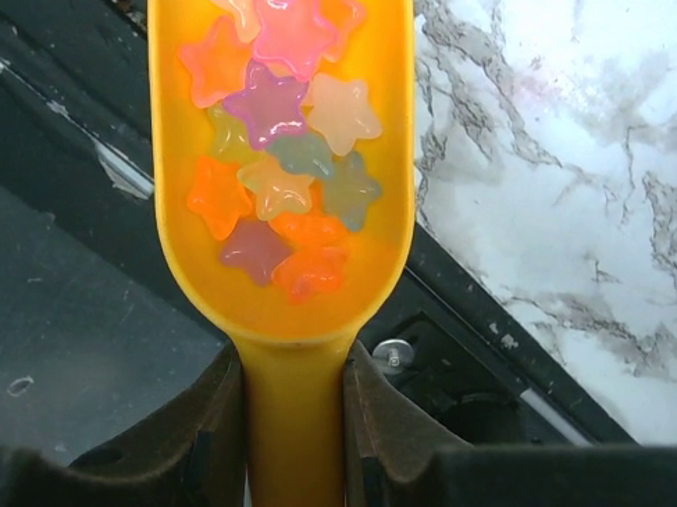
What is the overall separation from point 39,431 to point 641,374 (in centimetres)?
45.4

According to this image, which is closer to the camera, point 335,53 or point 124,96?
point 335,53

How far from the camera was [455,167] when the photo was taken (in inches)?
12.53

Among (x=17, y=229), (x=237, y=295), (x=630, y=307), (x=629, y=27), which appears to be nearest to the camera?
(x=237, y=295)

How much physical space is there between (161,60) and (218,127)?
19mm

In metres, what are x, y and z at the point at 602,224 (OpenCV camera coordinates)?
(0.162, -0.018, 0.338)

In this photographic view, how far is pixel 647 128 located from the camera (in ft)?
1.017

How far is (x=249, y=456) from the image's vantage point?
0.119 m

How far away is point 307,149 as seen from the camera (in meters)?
0.136

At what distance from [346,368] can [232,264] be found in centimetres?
3.7

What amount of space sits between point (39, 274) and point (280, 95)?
27.6cm

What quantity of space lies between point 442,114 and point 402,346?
156mm

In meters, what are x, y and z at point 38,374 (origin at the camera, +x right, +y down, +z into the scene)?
(-0.215, 0.087, 0.379)

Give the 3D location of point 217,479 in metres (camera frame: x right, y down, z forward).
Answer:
(-0.019, 0.037, 0.085)

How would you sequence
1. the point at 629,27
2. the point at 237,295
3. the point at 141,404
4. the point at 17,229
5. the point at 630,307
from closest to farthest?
the point at 237,295
the point at 629,27
the point at 17,229
the point at 630,307
the point at 141,404

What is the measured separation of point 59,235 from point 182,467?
302 millimetres

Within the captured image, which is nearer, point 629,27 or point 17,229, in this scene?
point 629,27

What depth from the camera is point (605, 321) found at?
373 millimetres

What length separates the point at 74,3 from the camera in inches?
10.77

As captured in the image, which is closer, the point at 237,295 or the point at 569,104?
the point at 237,295

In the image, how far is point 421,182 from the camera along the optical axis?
12.67 inches

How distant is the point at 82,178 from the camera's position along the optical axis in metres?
0.311

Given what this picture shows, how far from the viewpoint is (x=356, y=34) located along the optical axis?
0.134m
